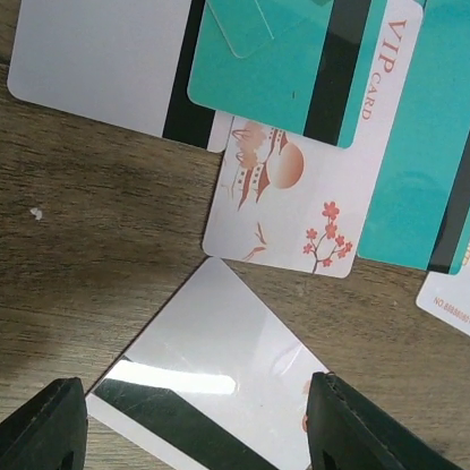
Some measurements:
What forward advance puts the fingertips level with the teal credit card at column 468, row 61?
Around 3.3 inches to go.

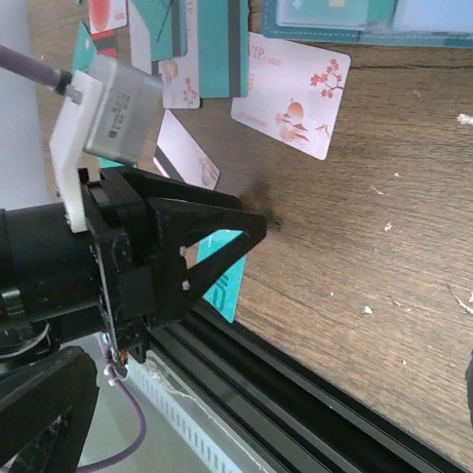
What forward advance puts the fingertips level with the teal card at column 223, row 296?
Around 7.4 inches to go.

